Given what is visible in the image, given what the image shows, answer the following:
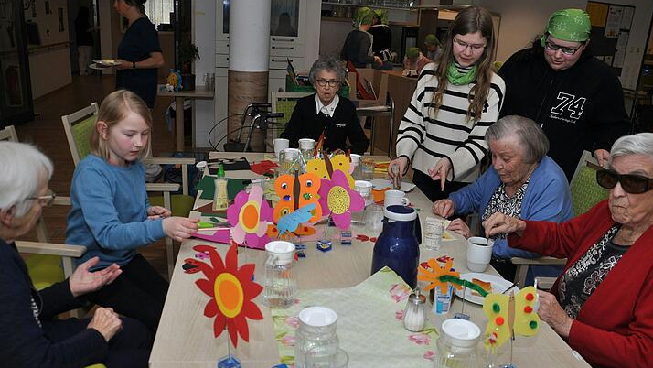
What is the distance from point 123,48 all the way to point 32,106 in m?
3.86

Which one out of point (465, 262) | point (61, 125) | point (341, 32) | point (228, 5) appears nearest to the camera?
point (465, 262)

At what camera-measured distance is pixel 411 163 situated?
2.89 m

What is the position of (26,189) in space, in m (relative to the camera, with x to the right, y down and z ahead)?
(-0.74, 0.01, 1.31)

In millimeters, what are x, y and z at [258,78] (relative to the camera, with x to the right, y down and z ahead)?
(-633, -980, 4963)

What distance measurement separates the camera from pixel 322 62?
10.8 ft

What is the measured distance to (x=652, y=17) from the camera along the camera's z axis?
325 inches

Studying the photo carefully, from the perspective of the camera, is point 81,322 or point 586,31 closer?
point 81,322

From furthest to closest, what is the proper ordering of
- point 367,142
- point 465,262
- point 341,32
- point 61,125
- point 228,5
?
1. point 341,32
2. point 61,125
3. point 228,5
4. point 367,142
5. point 465,262

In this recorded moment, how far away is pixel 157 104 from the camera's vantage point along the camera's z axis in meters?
9.40

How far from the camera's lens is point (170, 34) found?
11537 millimetres

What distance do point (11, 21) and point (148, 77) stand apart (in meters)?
3.66

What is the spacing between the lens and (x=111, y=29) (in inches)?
481

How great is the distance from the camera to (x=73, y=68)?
12.2 metres

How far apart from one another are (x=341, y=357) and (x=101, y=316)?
2.42 ft

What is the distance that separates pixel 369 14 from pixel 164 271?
16.3ft

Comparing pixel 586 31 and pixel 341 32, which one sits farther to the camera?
pixel 341 32

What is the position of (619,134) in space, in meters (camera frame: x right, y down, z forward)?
(1.48, -0.25, 2.71)

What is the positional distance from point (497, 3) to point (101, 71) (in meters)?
8.51

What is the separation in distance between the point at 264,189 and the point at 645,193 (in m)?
1.53

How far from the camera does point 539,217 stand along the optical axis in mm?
2153

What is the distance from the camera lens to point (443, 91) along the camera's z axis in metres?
2.67

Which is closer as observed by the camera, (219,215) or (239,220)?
(239,220)
